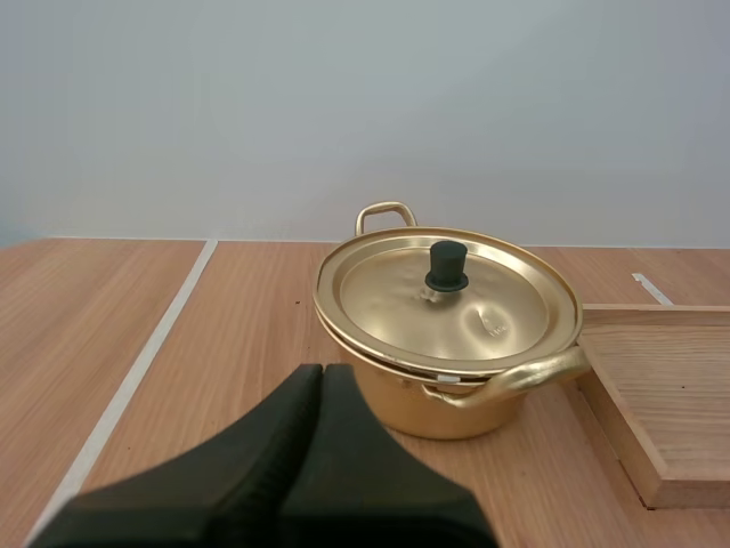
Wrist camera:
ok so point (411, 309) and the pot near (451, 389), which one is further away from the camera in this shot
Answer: Point (411, 309)
